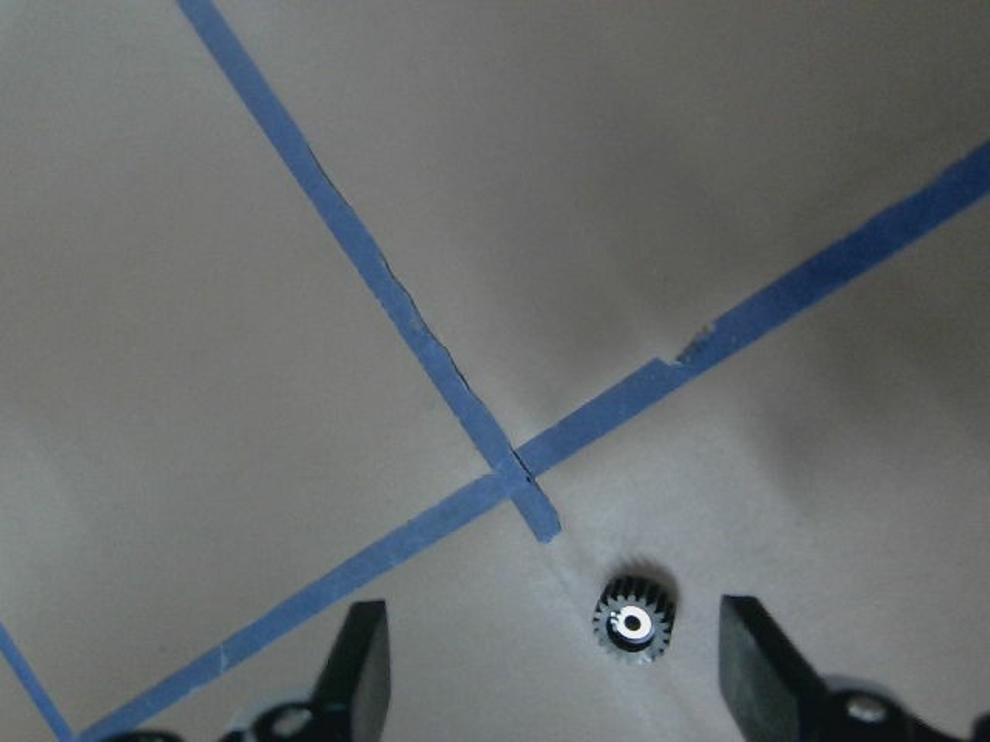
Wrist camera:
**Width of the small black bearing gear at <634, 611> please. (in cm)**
2.1

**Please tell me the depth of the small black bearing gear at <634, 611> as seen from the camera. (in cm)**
20.2

